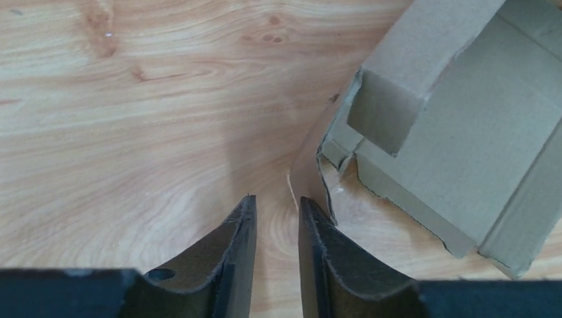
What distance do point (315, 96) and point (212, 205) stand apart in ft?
0.262

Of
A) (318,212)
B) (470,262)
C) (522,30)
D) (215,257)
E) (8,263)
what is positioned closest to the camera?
(215,257)

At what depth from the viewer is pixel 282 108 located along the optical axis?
0.196 meters

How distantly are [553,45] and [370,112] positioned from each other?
17.6 centimetres

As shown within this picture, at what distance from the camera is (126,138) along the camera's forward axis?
0.183m

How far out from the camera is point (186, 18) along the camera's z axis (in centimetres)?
19.5

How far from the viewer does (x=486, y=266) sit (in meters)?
0.201

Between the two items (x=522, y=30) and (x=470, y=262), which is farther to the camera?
(x=522, y=30)

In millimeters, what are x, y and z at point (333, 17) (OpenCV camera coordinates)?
(30, -80, 207)

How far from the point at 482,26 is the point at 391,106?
0.036 meters

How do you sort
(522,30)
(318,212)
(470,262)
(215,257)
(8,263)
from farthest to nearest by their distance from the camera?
(522,30) → (470,262) → (8,263) → (318,212) → (215,257)

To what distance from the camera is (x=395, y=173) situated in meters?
0.198

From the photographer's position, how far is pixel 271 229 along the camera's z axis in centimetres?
18.7

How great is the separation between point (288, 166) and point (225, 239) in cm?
9.8

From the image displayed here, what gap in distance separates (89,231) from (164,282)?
0.426 feet

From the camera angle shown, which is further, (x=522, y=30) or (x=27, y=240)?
(x=522, y=30)

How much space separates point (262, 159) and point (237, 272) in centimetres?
11.6

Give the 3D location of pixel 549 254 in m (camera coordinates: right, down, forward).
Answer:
(0.153, 0.055, 0.206)

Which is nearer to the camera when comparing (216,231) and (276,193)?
(216,231)

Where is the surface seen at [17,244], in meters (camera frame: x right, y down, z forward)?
(-0.125, 0.040, 0.170)

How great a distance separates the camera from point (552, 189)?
0.203 m

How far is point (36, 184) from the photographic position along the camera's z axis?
17.4cm

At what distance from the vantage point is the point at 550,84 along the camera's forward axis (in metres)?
0.218
